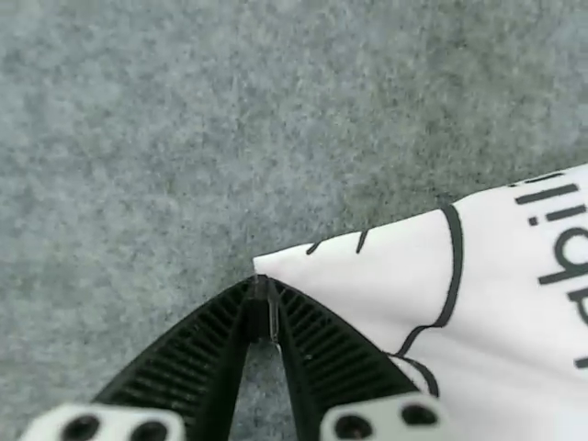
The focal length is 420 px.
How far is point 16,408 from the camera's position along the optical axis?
113 mm

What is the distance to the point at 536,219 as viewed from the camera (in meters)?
0.116

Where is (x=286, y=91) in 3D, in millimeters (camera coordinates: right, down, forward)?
(1, -37, 121)

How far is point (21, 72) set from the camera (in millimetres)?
111

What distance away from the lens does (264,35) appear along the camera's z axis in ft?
0.393

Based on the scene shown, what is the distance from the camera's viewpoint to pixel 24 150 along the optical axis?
11.1 centimetres

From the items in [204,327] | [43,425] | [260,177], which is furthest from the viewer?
[260,177]

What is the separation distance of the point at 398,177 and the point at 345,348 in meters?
0.057

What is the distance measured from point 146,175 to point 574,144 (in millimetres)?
135

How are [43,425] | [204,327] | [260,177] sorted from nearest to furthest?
[43,425] < [204,327] < [260,177]

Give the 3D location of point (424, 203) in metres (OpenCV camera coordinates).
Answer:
(0.043, -0.004, 0.129)

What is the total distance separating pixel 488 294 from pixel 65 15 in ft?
0.451

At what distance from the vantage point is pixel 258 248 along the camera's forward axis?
4.79 inches

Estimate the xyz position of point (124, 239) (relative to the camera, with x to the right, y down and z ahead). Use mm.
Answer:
(-44, 6, 116)

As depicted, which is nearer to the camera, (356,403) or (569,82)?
(356,403)

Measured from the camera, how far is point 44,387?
11.4 centimetres

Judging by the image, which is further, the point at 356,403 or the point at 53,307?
the point at 53,307

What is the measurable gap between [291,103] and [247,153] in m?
0.020

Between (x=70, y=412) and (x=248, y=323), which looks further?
(x=248, y=323)

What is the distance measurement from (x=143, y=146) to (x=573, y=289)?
124mm

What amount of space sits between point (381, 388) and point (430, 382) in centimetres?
4.4

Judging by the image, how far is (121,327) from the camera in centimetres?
11.6

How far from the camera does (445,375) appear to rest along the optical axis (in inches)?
4.68
